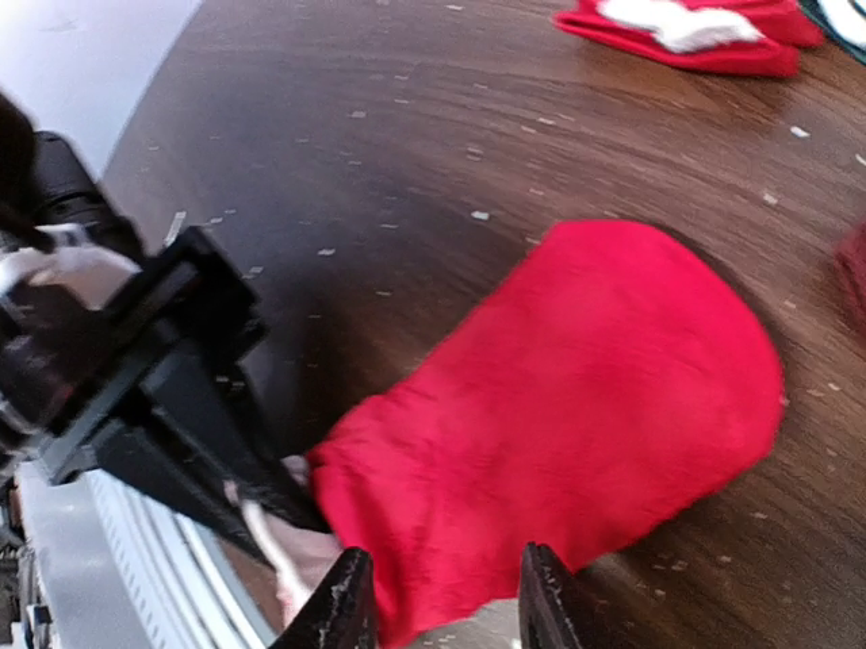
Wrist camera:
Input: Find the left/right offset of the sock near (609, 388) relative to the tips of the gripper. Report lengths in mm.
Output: Roughly 42 millimetres to the right.
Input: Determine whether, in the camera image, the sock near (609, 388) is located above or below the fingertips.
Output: The sock near (609, 388) appears above the fingertips in the camera image.
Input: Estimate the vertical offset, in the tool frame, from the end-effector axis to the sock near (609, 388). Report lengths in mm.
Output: You'd move 27 millimetres up.
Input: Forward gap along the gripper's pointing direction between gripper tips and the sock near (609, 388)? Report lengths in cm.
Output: That'd be 3.3 centimetres.
